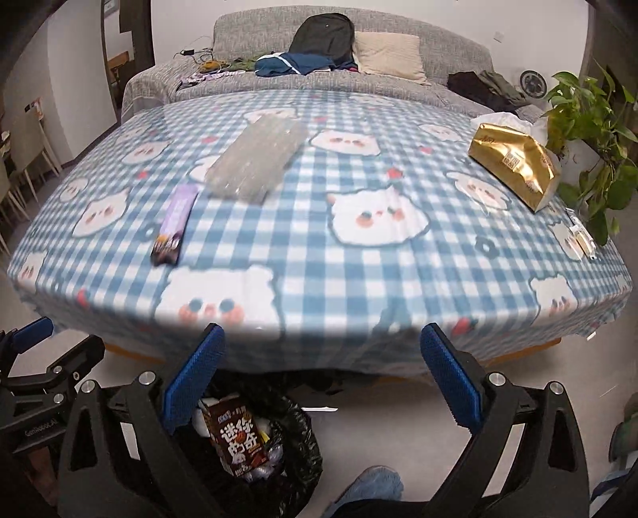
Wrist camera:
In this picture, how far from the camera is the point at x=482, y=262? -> Somewhere near 20.2 cm.
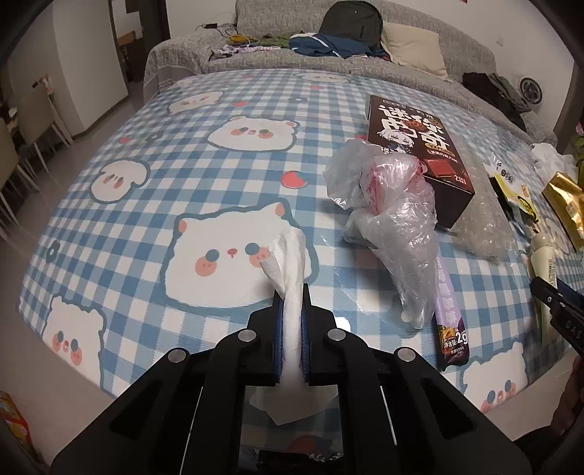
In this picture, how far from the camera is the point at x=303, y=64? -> Somewhere near 70.4 cm.
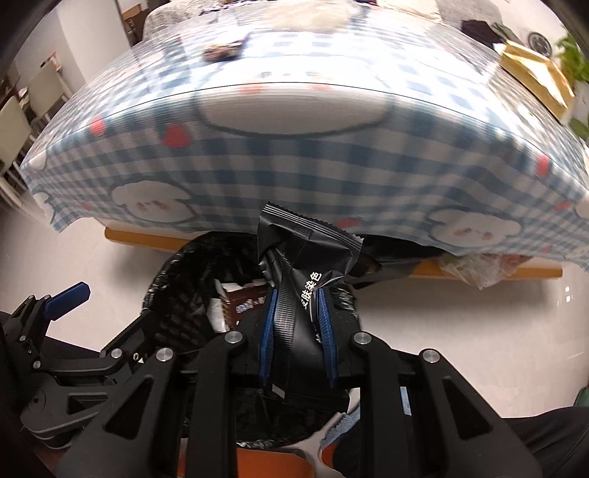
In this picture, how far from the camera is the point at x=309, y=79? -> Somewhere near 9.4 cm.
